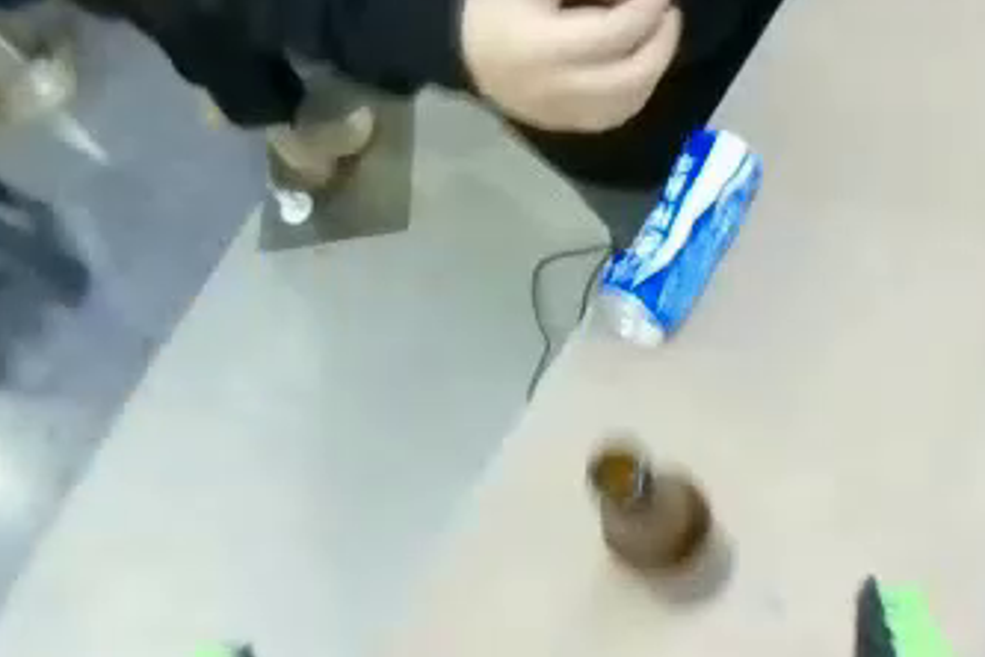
Q1. Moving sideways, through which edge could the blue can at (x=658, y=276) leave the frame after the shorter trip: right or left?
1) left
2) right
A1. 2)

Q2. Cropping away the upper part of the picture bit by bit, which of the brown bottle at (x=658, y=522) or the blue can at (x=658, y=276) is the last to remain?
1) the blue can
2) the brown bottle
A2. 2)

Q3. Would a line sliding down from the top of the photo reach the brown bottle at (x=658, y=522) before the blue can at (x=658, y=276)?
1) yes
2) no
A3. 2)

